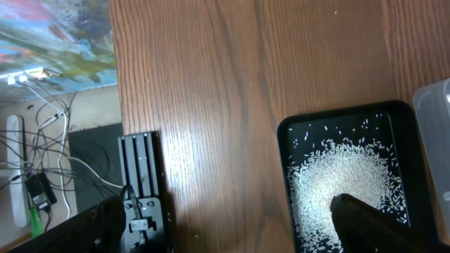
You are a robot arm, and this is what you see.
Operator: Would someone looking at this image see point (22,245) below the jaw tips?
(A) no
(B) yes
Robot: B
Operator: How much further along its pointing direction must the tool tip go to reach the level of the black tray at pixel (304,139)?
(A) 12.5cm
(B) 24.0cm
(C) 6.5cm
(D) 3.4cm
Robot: B
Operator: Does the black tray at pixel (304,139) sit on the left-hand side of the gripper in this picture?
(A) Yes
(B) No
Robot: B
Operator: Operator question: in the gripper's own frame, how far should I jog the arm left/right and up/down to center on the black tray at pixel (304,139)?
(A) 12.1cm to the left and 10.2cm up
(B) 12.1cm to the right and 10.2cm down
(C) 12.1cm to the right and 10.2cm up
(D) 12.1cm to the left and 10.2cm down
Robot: B
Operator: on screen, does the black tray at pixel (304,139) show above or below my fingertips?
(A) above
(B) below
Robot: A
